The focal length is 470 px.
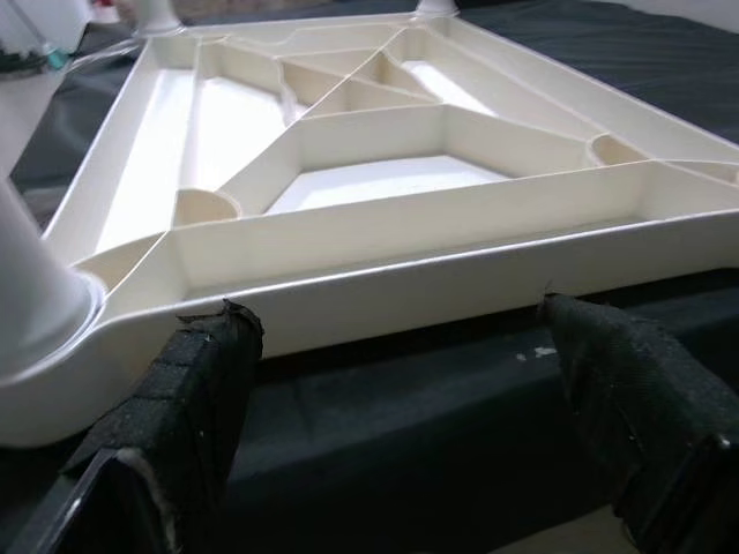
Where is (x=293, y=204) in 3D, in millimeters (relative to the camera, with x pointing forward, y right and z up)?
(265, -45, 41)

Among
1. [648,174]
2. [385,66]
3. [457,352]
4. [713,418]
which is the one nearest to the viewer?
[713,418]

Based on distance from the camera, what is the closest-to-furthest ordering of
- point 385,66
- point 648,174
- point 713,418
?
point 713,418, point 648,174, point 385,66

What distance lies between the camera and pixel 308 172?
0.30 metres

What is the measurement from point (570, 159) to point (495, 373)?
0.471 ft

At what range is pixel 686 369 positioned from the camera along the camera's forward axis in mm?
67

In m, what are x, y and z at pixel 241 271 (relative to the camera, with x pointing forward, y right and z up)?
(0.209, -0.058, 0.002)

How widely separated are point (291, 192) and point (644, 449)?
240mm

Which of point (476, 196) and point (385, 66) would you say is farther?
point (385, 66)

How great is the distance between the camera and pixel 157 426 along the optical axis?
0.06 metres

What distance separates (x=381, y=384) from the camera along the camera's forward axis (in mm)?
178

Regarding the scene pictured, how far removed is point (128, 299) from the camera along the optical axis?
16.3 centimetres

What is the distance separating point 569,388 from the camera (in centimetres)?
9.2

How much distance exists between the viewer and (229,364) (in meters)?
0.08

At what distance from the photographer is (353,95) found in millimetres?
344

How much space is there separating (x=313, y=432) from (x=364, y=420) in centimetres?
1.8

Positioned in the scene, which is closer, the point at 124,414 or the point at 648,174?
the point at 124,414

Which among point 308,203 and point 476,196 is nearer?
point 476,196

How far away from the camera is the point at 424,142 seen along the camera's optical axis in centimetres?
30.9

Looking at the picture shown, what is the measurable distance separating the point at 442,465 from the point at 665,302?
11.6 centimetres

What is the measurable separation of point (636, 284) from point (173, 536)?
0.20 metres

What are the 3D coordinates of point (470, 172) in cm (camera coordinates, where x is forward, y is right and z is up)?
(29.7, 6.2, 6.6)

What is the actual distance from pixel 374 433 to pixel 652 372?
11.2 centimetres
